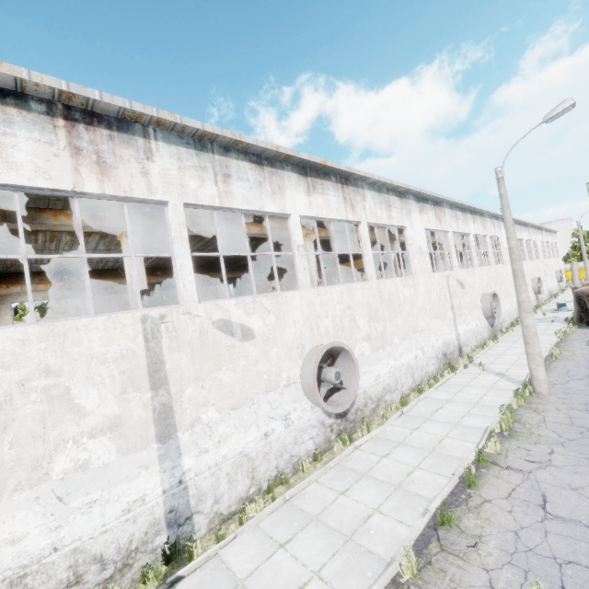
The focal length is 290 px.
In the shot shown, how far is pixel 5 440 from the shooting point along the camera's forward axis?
4.95m

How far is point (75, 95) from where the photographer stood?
598 cm

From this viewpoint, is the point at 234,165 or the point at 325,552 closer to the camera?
the point at 325,552

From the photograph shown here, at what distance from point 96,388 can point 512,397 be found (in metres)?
13.5

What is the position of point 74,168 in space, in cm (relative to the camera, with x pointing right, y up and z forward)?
(-458, 261, 611)

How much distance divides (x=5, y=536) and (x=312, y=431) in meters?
7.00

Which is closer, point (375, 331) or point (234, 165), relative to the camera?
point (234, 165)

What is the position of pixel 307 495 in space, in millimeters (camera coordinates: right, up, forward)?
(348, -5244, 7680)

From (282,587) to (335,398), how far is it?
534 cm

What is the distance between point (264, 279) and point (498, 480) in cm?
2662

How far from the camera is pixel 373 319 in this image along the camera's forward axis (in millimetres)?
12344

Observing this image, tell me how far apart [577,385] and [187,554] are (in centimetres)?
1455

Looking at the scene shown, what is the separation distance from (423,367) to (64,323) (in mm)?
14378

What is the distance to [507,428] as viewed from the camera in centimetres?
923

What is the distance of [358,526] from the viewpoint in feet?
20.9

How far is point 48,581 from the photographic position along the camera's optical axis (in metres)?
5.06

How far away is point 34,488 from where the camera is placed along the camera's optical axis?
511 cm

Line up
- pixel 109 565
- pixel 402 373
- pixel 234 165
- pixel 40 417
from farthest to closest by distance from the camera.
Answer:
pixel 402 373 → pixel 234 165 → pixel 109 565 → pixel 40 417

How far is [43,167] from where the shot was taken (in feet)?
19.0

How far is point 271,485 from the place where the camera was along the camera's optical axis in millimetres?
8023

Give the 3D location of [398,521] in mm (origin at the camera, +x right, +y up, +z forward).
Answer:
(2247, -4881, 6336)

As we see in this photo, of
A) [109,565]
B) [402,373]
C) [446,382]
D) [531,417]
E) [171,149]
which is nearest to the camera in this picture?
[109,565]
